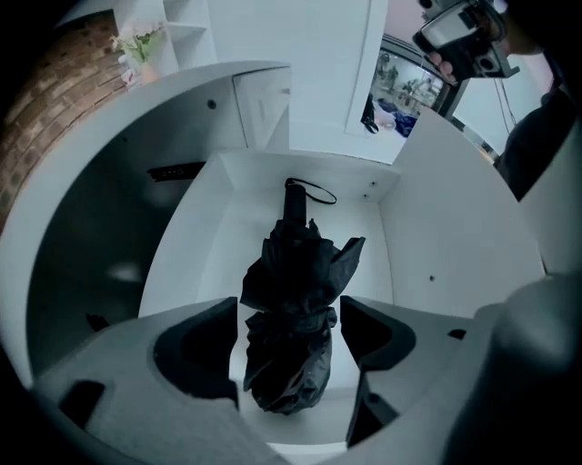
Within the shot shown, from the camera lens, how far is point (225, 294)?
0.174 meters

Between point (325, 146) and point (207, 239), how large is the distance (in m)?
1.208

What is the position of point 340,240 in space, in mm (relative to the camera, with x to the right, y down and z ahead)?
(80, 13, 217)

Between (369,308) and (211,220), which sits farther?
(211,220)

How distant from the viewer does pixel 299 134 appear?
97.8cm

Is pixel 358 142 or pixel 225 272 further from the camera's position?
pixel 358 142

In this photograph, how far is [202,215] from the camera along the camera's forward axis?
0.597 ft

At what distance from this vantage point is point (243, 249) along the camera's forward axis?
20.0 cm

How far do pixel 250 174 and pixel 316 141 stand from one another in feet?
3.518

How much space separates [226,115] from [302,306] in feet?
0.818

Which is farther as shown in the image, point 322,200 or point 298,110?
point 298,110

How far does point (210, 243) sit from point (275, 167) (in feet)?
0.521

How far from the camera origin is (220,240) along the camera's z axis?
0.206 metres

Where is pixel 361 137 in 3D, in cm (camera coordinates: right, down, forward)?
(56.8, -77.5, 91.9)

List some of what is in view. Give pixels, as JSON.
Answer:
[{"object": "open white drawer", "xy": [404, 227]}]

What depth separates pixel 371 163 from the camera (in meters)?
0.183

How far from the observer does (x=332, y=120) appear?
0.843m

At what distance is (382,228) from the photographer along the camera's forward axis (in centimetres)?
23.4
